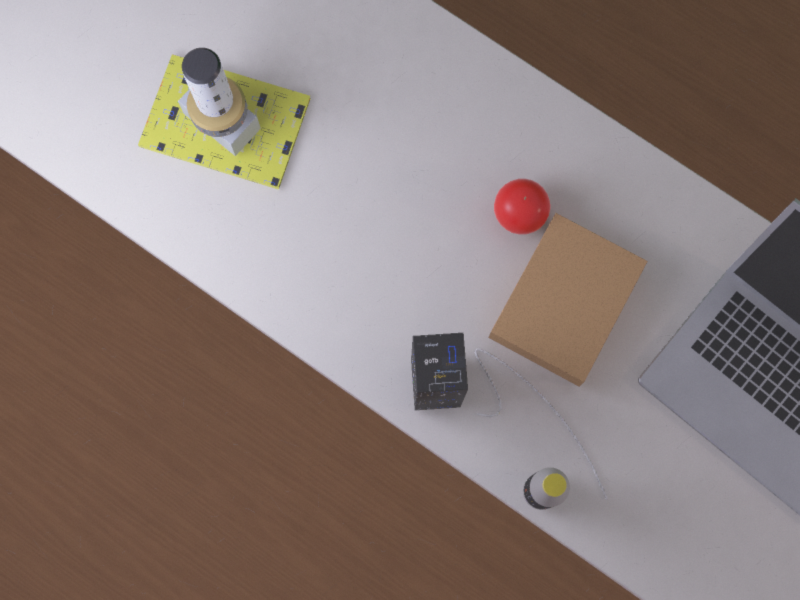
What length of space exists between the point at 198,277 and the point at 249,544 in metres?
0.844

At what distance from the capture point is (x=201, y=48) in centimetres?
166.3

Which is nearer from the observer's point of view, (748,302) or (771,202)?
(748,302)

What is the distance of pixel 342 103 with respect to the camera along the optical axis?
1894 mm

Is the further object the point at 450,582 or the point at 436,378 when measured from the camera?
the point at 450,582

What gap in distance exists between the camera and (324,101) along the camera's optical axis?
189.4 centimetres

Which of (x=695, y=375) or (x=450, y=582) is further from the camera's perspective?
(x=450, y=582)

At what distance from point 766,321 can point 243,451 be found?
1.156 m

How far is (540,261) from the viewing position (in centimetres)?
179.2

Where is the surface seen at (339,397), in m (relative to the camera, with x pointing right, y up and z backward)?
(-0.125, -0.202, -2.557)

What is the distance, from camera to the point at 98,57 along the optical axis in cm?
190.8

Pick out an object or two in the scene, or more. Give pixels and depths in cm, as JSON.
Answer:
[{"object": "box", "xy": [439, 371], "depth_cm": 160.9}, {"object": "book", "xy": [207, 152], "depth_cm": 186.6}]

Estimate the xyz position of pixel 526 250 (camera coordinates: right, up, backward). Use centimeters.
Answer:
(18.9, 7.4, -184.7)

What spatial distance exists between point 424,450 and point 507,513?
0.211 metres

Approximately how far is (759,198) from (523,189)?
1.044 meters

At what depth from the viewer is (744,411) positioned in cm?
178.7

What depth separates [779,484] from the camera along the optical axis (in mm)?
1765

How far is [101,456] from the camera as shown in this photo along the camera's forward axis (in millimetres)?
2531
